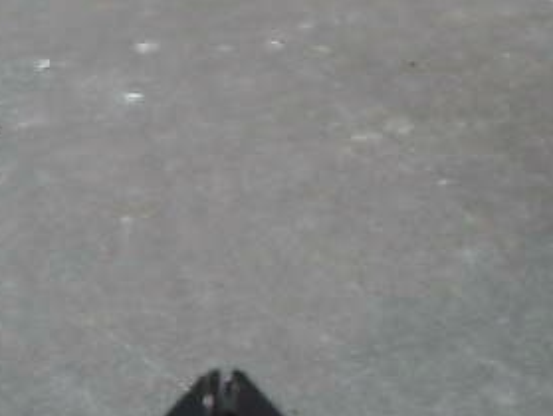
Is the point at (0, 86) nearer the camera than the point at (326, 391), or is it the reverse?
Looking at the point at (0, 86) and the point at (326, 391), the camera sits closer to the point at (326, 391).
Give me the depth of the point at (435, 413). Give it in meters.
Along the camera's viewing axis, the point at (435, 413) is 0.290 m out.
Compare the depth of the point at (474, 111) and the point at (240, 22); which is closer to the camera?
The nearer to the camera, of the point at (474, 111) and the point at (240, 22), is the point at (474, 111).
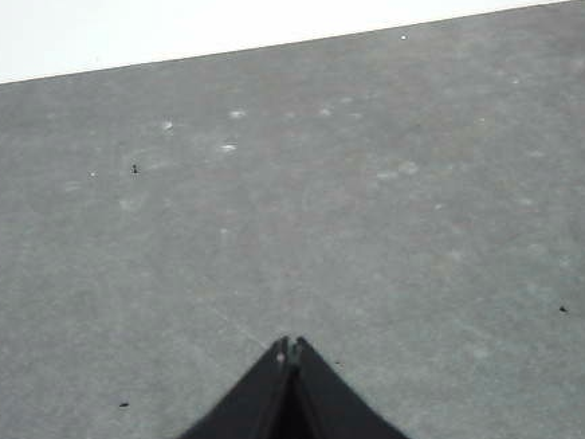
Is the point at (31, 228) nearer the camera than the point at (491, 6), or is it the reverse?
Looking at the point at (31, 228) and the point at (491, 6), the camera sits closer to the point at (31, 228).
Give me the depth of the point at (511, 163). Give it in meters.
Along the camera's viewing axis, the point at (511, 163) is 0.444 m out.
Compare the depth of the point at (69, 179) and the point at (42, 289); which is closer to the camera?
The nearer to the camera, of the point at (69, 179) and the point at (42, 289), is the point at (42, 289).
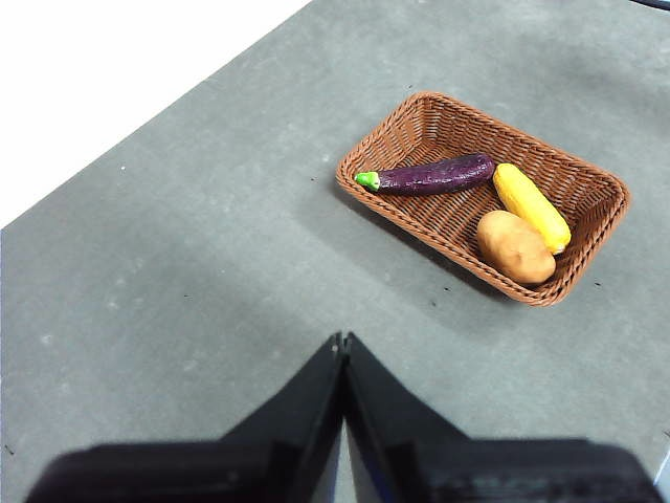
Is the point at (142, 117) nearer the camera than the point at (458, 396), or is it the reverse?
Looking at the point at (142, 117) and the point at (458, 396), the camera sits closer to the point at (458, 396).
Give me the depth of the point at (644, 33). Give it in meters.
Along the camera's viewing axis, the point at (644, 33) is 0.761 m out.
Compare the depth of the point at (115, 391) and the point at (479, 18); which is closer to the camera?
The nearer to the camera, of the point at (115, 391) and the point at (479, 18), is the point at (115, 391).
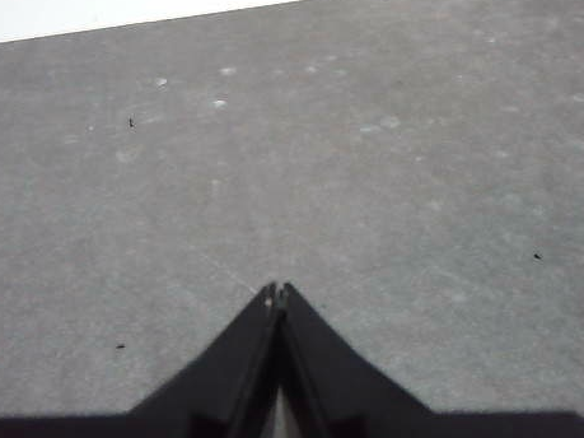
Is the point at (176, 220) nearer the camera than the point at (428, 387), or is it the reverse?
Looking at the point at (176, 220) and the point at (428, 387), the camera sits closer to the point at (428, 387).
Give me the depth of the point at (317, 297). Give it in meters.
Along the camera's viewing axis, the point at (317, 297) is 0.300 m out.
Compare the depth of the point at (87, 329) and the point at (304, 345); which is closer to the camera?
The nearer to the camera, of the point at (87, 329) and the point at (304, 345), is the point at (304, 345).
